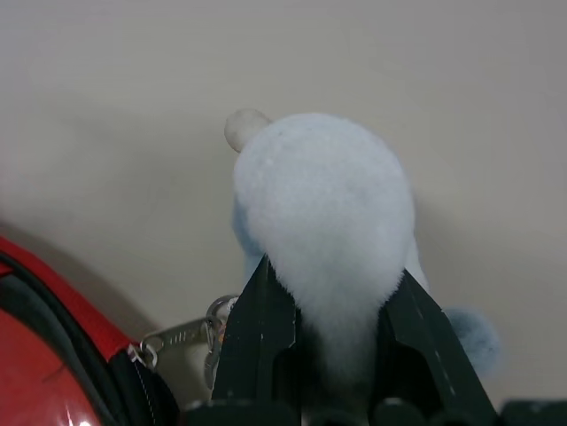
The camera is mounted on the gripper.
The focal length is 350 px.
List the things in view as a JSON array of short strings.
["white and pale blue plush toy", "dark gripper jaws", "red item with black trim", "metal clasp and rings", "pale surface"]
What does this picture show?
A gripper with dark jaws is at a fluffy white and pale blue plush toy on a pale surface, next to a shiny red item with black trim and a metal clasp.
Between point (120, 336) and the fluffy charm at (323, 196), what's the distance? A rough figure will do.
9 cm
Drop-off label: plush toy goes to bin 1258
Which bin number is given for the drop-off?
Bin 1258
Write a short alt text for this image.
Dark gripper jaws around a fluffy plush toy beside a glossy red item.
